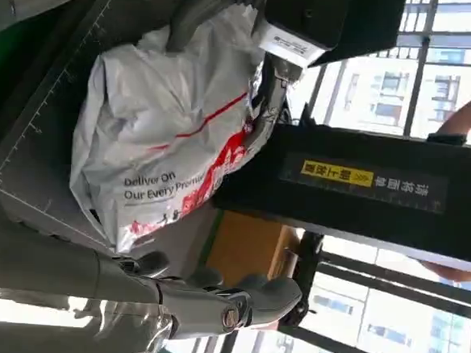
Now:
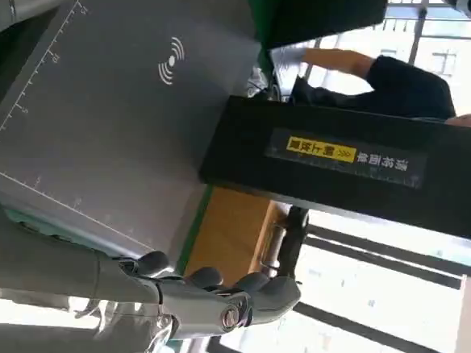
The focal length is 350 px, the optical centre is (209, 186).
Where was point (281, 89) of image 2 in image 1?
[291, 113]
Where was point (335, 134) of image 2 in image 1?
[351, 158]
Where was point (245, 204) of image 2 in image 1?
[257, 230]
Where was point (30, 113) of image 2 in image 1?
[43, 133]
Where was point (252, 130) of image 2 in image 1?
[264, 154]
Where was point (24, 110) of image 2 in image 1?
[38, 130]
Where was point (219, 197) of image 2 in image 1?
[230, 222]
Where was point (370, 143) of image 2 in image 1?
[388, 168]
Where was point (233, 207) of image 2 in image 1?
[244, 232]
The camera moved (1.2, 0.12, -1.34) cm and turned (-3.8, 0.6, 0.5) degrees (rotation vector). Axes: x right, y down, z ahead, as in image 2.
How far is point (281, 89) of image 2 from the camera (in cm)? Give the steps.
Match in image 1: (291, 113)
Lens distortion: small
Corrected for the turn = (291, 113) rotated by (3.8, -0.6, -0.5) degrees = (288, 88)
Parallax in x = 288 - 281 = 7 px, too small to triangulate
Depth by eye ≈ 86.0 cm
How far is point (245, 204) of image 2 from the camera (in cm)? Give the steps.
Match in image 1: (257, 230)
Lens distortion: small
Corrected for the turn = (257, 230) rotated by (3.8, -0.6, -0.5) degrees = (253, 206)
Parallax in x = 253 - 245 = 8 px, too small to triangulate
Depth by eye ≈ 64.7 cm
